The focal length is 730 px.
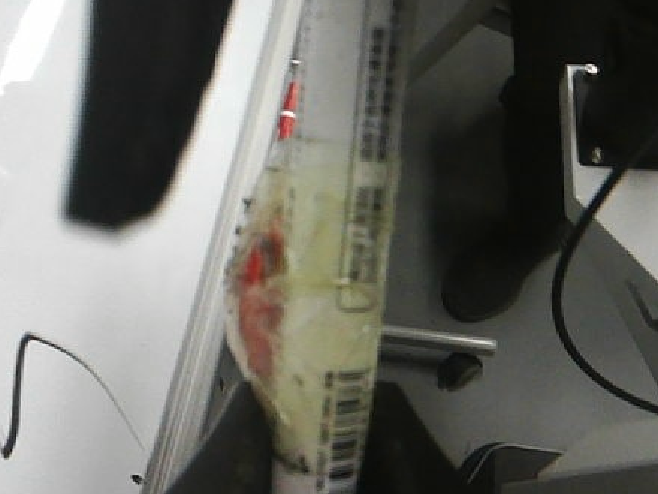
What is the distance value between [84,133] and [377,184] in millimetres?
265

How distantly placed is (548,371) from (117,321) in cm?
106.5

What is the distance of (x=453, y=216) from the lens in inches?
53.77

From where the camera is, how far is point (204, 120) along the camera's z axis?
0.372 metres

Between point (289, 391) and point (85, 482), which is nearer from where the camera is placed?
point (289, 391)

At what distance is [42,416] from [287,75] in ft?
0.743

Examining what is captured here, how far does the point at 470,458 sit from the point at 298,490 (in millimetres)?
1051

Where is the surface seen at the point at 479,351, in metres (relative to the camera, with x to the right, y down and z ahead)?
(0.252, 0.174, 1.249)

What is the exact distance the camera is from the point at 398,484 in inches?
3.37

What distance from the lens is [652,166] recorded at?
0.479m

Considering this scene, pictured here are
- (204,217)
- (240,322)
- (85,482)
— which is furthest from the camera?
(204,217)

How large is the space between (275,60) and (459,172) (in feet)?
3.407

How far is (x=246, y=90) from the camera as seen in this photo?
0.394 meters

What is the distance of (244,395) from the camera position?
0.349 feet

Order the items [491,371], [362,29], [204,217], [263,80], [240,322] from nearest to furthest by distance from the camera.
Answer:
[362,29]
[240,322]
[204,217]
[263,80]
[491,371]

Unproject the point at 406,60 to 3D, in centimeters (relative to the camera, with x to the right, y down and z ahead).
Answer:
(0.9, -2.1, 8.2)

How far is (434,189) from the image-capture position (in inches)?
54.84

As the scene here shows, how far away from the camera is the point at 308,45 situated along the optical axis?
0.084 m

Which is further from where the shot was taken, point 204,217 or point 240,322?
point 204,217

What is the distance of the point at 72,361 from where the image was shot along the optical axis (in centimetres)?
29.0

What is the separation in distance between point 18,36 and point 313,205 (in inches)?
10.72

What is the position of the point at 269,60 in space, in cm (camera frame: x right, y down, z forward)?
(-3.3, -10.5, 41.3)
